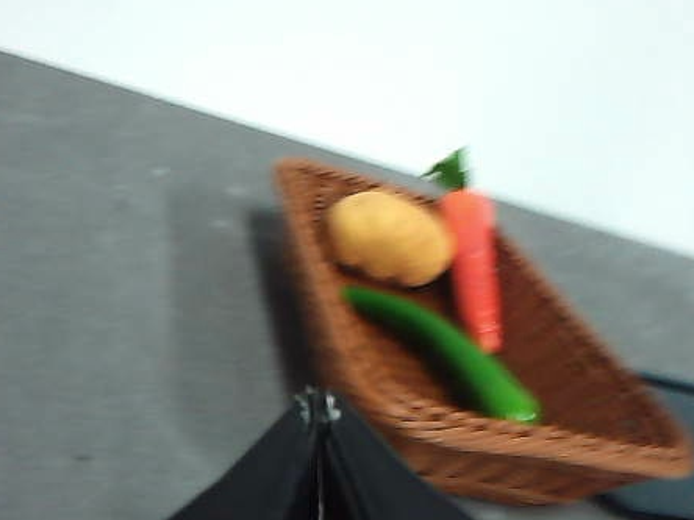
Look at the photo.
Question: Along the viewing direction, how far away is the pepper located at (493, 391), in inches?
Answer: 14.8 inches

Question: Compute the x-y correction (tool frame, no approach) needed to point the gripper at the brown wicker basket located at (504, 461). [inches]
Answer: right: 3.2 inches; down: 4.6 inches

Question: How far ahead along the tool axis is the brown wicker basket from the TCP, in inches?
Answer: 5.9 inches

Question: Sideways move to line up with the carrot located at (469, 214), please. [inches]
Answer: right: 4.3 inches

Question: How far to go forward till I'm level with the carrot located at (469, 214), in inches?
Answer: 15.1 inches

